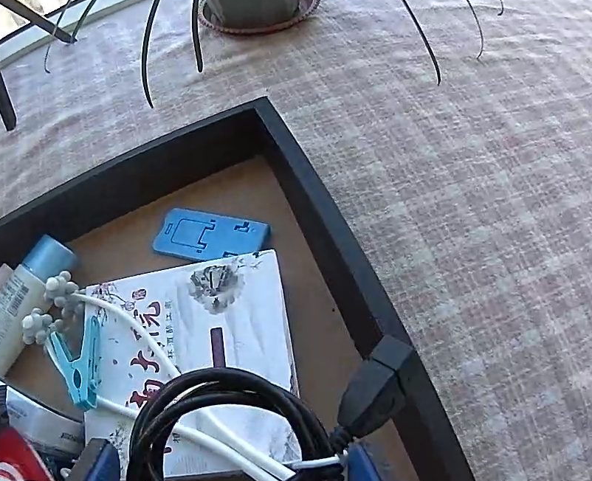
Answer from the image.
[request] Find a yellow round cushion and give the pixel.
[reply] There isn't a yellow round cushion in this view.
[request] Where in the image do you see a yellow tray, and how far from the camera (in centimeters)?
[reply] This photo doesn't show any yellow tray.
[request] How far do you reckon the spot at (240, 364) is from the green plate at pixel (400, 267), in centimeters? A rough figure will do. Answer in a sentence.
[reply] No green plate in view, so I can't say.
